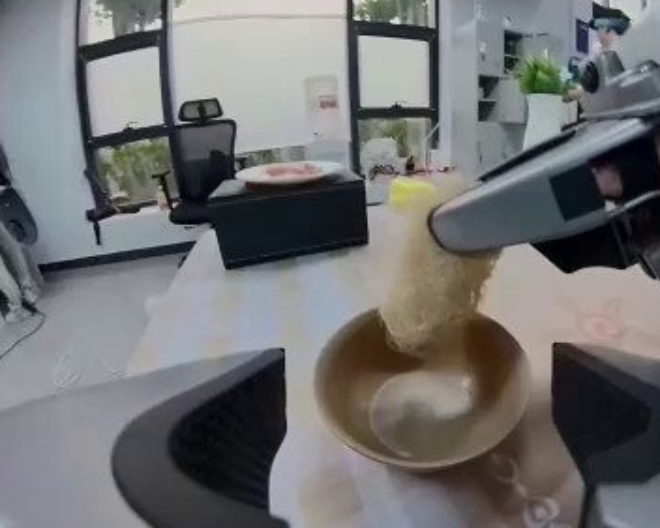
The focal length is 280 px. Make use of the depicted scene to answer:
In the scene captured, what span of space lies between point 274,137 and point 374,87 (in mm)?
1125

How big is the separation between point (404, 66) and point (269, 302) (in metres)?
3.055

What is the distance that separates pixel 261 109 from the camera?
248.8cm

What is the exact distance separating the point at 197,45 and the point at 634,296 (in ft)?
10.638

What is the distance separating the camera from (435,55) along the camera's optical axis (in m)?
2.349

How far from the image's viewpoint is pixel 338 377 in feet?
0.567

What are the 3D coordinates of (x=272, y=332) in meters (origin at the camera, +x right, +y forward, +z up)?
(-0.055, 0.280, -0.065)

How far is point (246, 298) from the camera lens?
0.333m

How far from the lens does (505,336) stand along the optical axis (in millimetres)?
145

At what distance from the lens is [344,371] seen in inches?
6.98

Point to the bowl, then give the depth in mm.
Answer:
(422,396), 176 mm

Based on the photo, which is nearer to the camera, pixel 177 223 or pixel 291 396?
pixel 291 396

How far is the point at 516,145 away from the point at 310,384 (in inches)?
113.64

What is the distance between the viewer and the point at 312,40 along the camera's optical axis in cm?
222.5

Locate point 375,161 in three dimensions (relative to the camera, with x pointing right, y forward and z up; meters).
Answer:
(0.428, 2.682, 1.023)

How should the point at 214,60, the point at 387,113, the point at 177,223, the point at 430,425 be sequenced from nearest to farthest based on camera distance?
the point at 430,425 < the point at 177,223 < the point at 214,60 < the point at 387,113

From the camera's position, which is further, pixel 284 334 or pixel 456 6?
pixel 456 6

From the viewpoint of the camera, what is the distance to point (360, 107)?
2.579 meters
